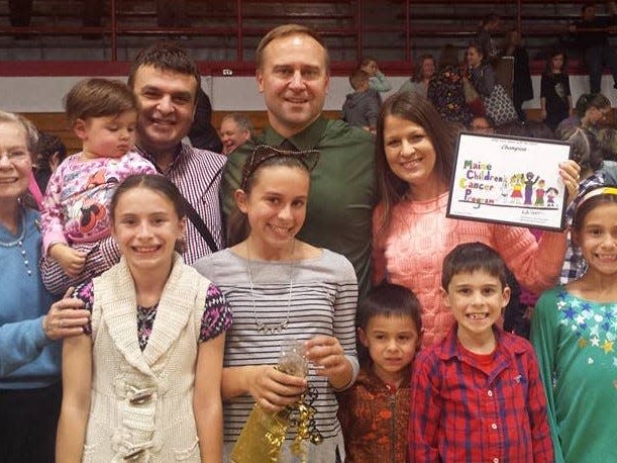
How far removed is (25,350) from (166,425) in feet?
1.56

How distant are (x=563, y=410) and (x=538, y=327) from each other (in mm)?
293

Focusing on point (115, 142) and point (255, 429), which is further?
point (115, 142)

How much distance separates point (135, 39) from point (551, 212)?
10776mm

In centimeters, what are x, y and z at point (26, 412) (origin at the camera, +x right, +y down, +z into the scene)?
(-89, 57, 257)

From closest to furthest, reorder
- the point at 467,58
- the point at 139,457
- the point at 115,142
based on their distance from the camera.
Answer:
the point at 139,457, the point at 115,142, the point at 467,58

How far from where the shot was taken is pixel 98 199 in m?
2.69

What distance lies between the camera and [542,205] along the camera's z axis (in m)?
2.77

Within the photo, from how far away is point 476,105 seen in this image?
9118 millimetres

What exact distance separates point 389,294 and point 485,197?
1.52 feet

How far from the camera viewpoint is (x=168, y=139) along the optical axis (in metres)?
3.04

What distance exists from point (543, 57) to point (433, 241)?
31.3 feet

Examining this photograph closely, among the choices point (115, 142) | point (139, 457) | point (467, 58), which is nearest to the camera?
point (139, 457)

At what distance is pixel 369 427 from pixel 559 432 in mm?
651

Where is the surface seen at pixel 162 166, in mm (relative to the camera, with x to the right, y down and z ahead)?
(-556, -247, 3095)

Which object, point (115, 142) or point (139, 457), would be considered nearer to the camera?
point (139, 457)

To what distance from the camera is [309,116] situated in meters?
2.99

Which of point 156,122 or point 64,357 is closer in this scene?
point 64,357

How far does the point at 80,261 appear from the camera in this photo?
2579mm

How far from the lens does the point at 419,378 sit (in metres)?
2.67

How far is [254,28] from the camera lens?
11.9 m

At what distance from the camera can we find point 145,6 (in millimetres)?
13327

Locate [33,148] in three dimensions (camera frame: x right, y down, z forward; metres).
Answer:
(-0.92, -0.28, 2.73)
